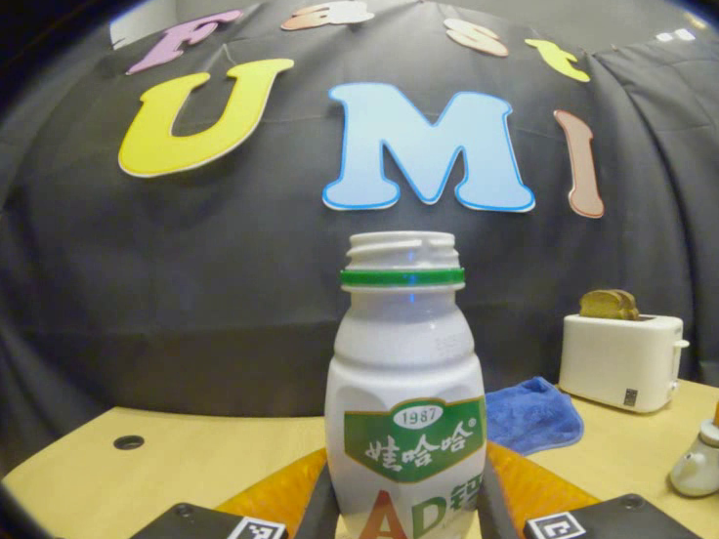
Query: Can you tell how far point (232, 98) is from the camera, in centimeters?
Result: 45.7 centimeters.
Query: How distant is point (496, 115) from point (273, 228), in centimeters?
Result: 47.1 centimeters.
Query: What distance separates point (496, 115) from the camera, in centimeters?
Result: 50.4 centimeters.
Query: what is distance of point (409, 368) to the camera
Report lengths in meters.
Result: 0.081 meters.
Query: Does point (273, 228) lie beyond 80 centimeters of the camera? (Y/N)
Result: N.
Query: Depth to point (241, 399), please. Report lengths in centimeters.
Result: 44.6 centimeters.
